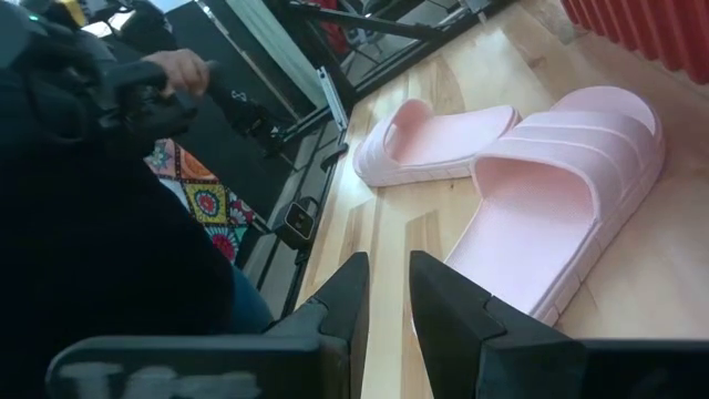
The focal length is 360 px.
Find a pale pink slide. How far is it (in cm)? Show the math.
Location: (562, 226)
Endpoints: (492, 144), (616, 233)
Apparent size = √((616 − 492)² + (233 − 144)²) = 153 px
True size ≈ 9.8 cm
Depth = focal length × true size ÷ apparent size = 360 × 9.8 ÷ 153 = 23.1 cm
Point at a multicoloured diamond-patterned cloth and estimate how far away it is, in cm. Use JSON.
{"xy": [219, 211], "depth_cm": 281.9}
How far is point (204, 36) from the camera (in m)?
3.030
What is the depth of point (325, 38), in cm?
78.8
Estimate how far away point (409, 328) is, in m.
0.282
